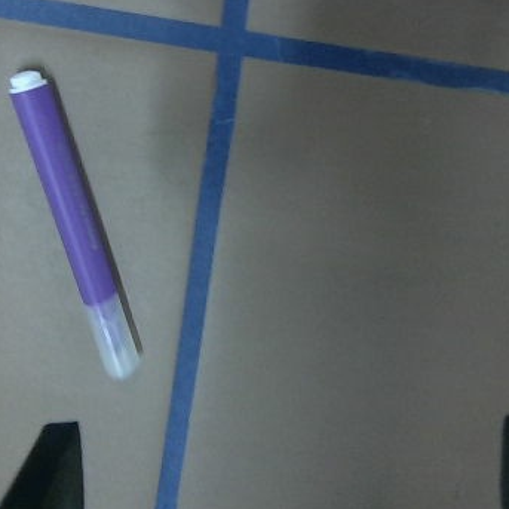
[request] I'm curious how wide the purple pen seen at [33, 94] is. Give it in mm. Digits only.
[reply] 17
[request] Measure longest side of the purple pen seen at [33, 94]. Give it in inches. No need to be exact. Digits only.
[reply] 5
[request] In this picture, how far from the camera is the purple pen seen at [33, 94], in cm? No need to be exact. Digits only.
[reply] 27
